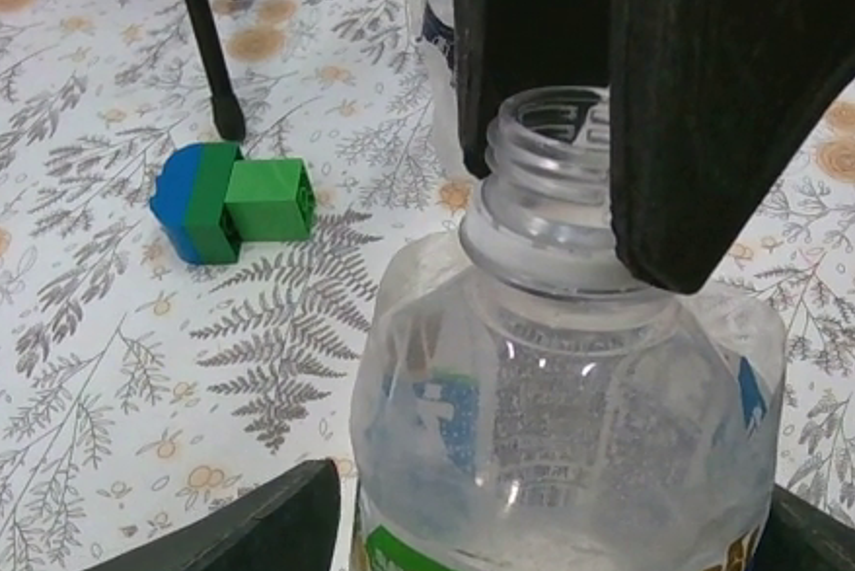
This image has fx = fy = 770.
Can you confirm the green block at (x=271, y=201) lies to the right of the end effector?
Answer: nope
Where does the bottle at (x=565, y=425) sit laterally compared with the fingertips?
Answer: 0.005 metres right
If the hand keeps moving straight where it points, how far until the fingertips are level with the green block at (x=271, y=201)?
Answer: ~0.254 metres
